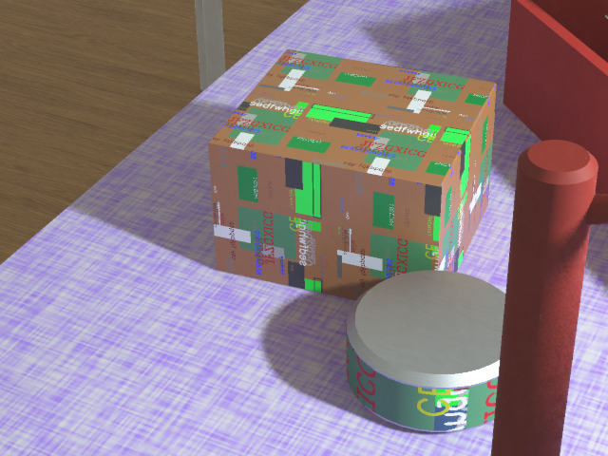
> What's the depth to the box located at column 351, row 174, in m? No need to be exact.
The box located at column 351, row 174 lies at roughly 0.63 m from the camera.
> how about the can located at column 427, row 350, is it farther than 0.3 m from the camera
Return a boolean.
true
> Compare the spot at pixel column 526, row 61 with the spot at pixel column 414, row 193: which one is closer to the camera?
In the depth comparison of the spot at pixel column 526, row 61 and the spot at pixel column 414, row 193, the closer one is the spot at pixel column 414, row 193.
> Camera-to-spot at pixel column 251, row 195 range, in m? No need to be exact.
From the lens, the spot at pixel column 251, row 195 is about 0.66 m away.
